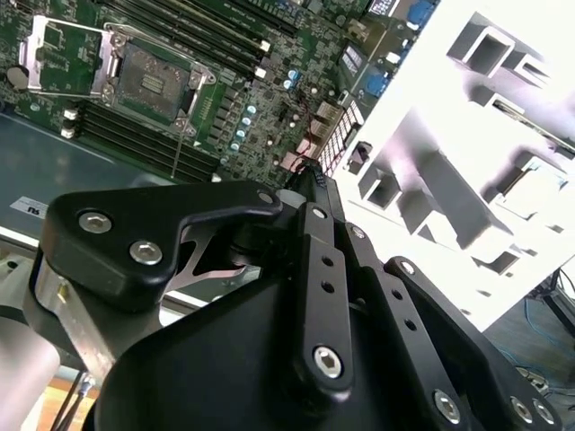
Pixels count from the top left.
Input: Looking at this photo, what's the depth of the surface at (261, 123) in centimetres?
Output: The surface at (261, 123) is at a depth of 34.4 cm.
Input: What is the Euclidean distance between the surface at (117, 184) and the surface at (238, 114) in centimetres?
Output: Going straight from the surface at (117, 184) to the surface at (238, 114) covers 13.5 cm.
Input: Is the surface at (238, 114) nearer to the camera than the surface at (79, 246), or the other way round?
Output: The surface at (79, 246) and the surface at (238, 114) differ in depth, and the closer of them is the surface at (79, 246).
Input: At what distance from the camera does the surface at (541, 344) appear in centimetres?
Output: The z-distance from the camera to the surface at (541, 344) is 172.5 cm.
